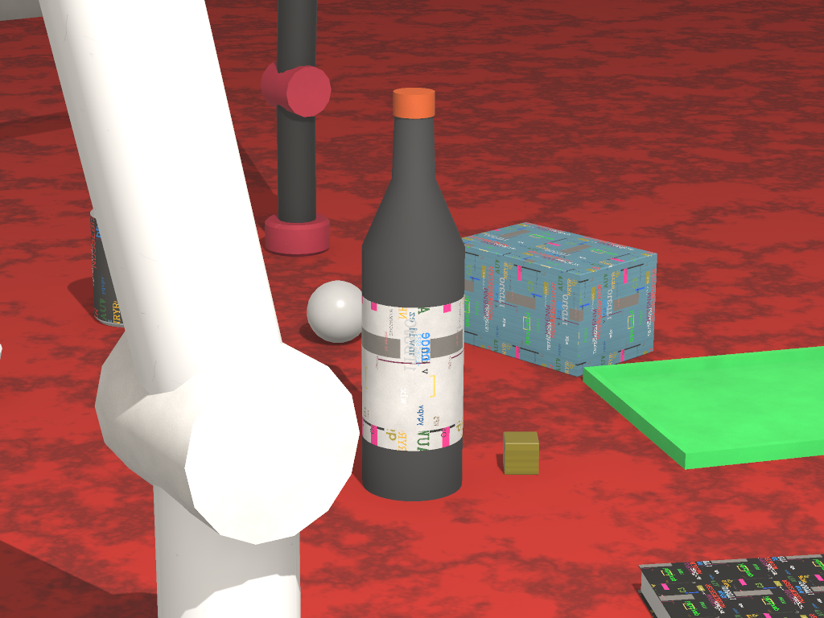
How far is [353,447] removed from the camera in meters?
1.024

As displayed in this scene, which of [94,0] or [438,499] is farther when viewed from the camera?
[438,499]

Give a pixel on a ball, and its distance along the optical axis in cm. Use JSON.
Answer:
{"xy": [335, 311], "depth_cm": 179.8}

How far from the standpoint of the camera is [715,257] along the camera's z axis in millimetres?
2130

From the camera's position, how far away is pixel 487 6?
4.043 metres

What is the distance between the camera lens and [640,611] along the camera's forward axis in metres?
1.278

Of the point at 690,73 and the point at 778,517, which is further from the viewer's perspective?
the point at 690,73

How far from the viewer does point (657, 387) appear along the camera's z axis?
5.583 ft

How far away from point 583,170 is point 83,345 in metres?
0.926

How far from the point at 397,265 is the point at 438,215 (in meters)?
0.047

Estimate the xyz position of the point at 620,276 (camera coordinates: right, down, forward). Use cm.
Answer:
(18.6, -2.9, 174.9)

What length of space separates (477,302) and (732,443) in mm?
330

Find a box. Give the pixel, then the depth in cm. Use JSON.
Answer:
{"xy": [558, 298], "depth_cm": 173.4}

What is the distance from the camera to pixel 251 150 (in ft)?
8.712

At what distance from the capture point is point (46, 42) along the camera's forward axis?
11.666 feet

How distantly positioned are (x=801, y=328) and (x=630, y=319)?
0.206 m

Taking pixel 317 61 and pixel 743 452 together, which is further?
pixel 317 61

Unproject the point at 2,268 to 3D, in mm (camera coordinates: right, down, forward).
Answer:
(-433, -43, 2076)

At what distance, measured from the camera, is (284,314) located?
6.296ft
